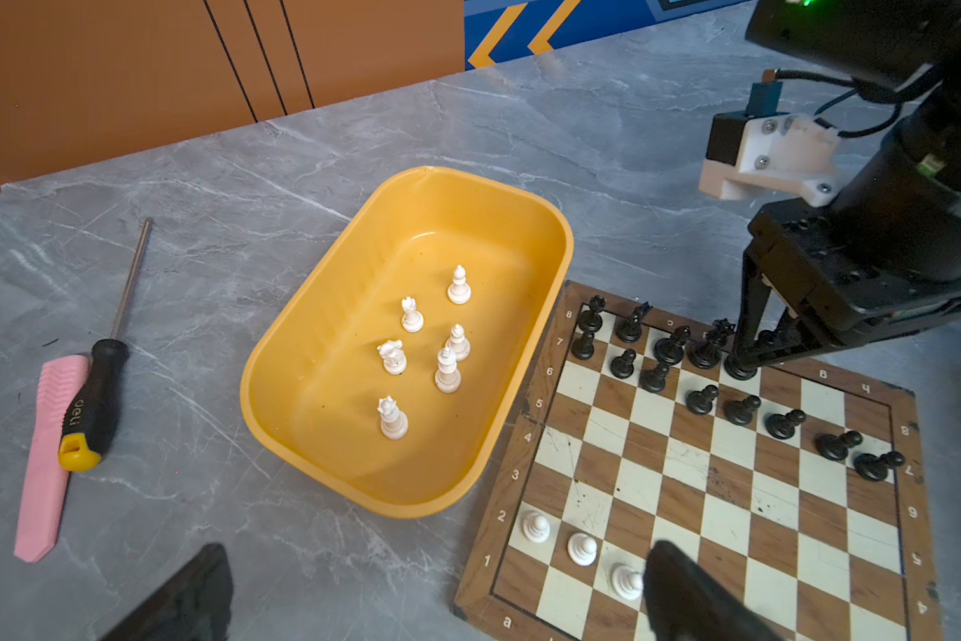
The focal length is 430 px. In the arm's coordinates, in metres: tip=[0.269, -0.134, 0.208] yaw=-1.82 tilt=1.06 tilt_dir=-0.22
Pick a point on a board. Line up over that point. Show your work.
Board: pixel (634, 471)
Spot straight below the gripper: (449, 611)
Gap right in the picture: about 0.120 m
Gap up in the picture: about 0.070 m
Picture right, in the arm's axes = (cos(yaw), sin(yaw)) = (cos(-1.82), sin(-1.82)) = (-0.247, -0.969)
Picture up, in the arm's axes = (-sin(yaw), cos(yaw)) = (0.969, -0.247)
Move = gap right * picture right + gap up * picture up = 0.120 * (-0.247, -0.969) + 0.070 * (0.969, -0.247) = (0.038, -0.134) m
Target = tip + move = (0.269, -0.134) + (0.038, -0.134) = (0.307, -0.268) m
Distance to move = sqrt(0.038^2 + (-0.134)^2) = 0.139 m
Lined up to begin with (within 0.02 m)? 0.139 >= 0.02, so no
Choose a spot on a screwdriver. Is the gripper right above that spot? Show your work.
Screwdriver: pixel (91, 418)
Spot straight below the gripper: (449, 611)
Gap right in the picture: about -0.254 m
Gap up in the picture: about 0.111 m
Picture right, in the arm's axes = (cos(yaw), sin(yaw)) = (cos(-1.82), sin(-1.82)) = (-0.247, -0.969)
Picture up, in the arm's axes = (-sin(yaw), cos(yaw)) = (0.969, -0.247)
Move = gap right * picture right + gap up * picture up = -0.254 * (-0.247, -0.969) + 0.111 * (0.969, -0.247) = (0.170, 0.219) m
Target = tip + move = (0.269, -0.134) + (0.170, 0.219) = (0.439, 0.085) m
Distance to move = sqrt(0.170^2 + 0.219^2) = 0.277 m
Lined up (within 0.02 m)? 0.277 >= 0.02, so no
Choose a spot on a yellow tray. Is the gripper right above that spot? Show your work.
Yellow tray: pixel (439, 216)
Spot straight below the gripper: (449, 611)
Gap right in the picture: about -0.004 m
Gap up in the picture: about 0.283 m
Picture right, in the arm's axes = (cos(yaw), sin(yaw)) = (cos(-1.82), sin(-1.82)) = (-0.247, -0.969)
Picture up, in the arm's axes = (-sin(yaw), cos(yaw)) = (0.969, -0.247)
Move = gap right * picture right + gap up * picture up = -0.004 * (-0.247, -0.969) + 0.283 * (0.969, -0.247) = (0.275, -0.066) m
Target = tip + move = (0.269, -0.134) + (0.275, -0.066) = (0.544, -0.200) m
Distance to move = sqrt(0.275^2 + (-0.066)^2) = 0.283 m
Lined up (within 0.02 m)? 0.283 >= 0.02, so no
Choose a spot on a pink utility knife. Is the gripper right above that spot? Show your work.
Pink utility knife: pixel (62, 379)
Spot straight below the gripper: (449, 611)
Gap right in the picture: about -0.303 m
Gap up in the picture: about 0.147 m
Picture right, in the arm's axes = (cos(yaw), sin(yaw)) = (cos(-1.82), sin(-1.82)) = (-0.247, -0.969)
Picture up, in the arm's axes = (-sin(yaw), cos(yaw)) = (0.969, -0.247)
Move = gap right * picture right + gap up * picture up = -0.303 * (-0.247, -0.969) + 0.147 * (0.969, -0.247) = (0.217, 0.257) m
Target = tip + move = (0.269, -0.134) + (0.217, 0.257) = (0.486, 0.123) m
Distance to move = sqrt(0.217^2 + 0.257^2) = 0.336 m
Lined up (within 0.02 m)? 0.336 >= 0.02, so no
